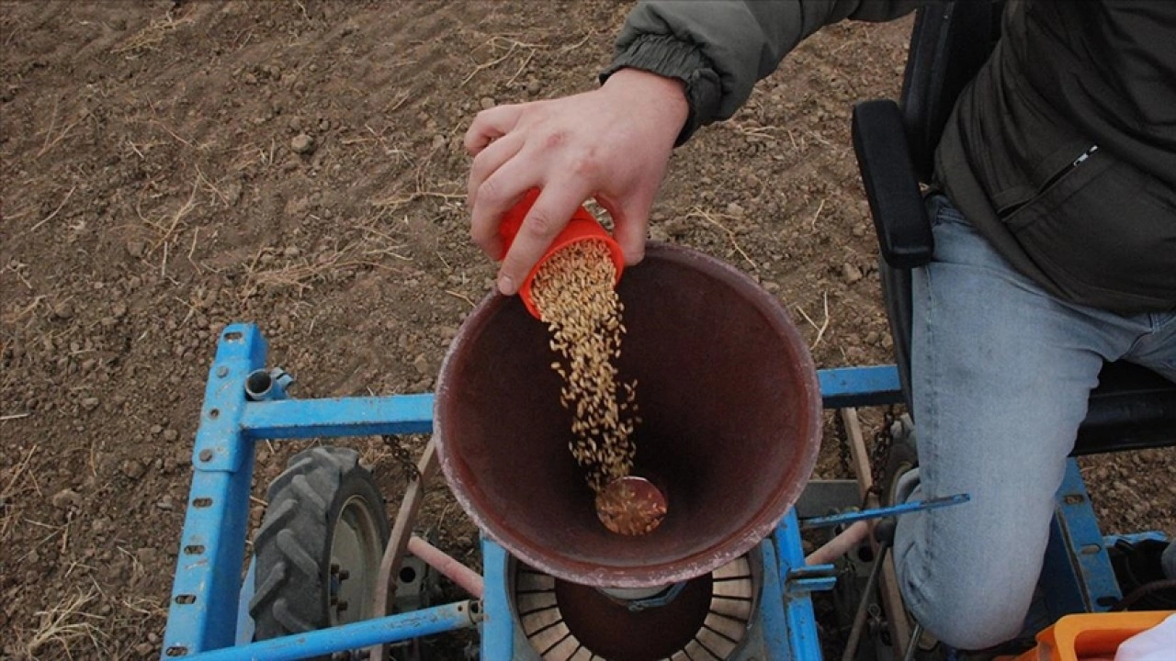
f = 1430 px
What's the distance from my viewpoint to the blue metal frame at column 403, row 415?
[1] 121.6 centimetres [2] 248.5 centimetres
[1] 121.6 centimetres
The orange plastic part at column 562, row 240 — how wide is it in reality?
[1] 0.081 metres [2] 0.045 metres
[1] 0.081 metres
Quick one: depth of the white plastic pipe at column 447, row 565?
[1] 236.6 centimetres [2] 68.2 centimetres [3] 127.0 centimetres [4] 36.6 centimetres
[3] 127.0 centimetres
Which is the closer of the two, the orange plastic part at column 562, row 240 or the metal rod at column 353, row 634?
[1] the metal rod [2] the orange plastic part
[2] the orange plastic part
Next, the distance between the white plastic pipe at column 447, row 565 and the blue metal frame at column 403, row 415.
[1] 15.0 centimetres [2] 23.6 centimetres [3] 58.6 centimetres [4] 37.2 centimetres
[1] 15.0 centimetres
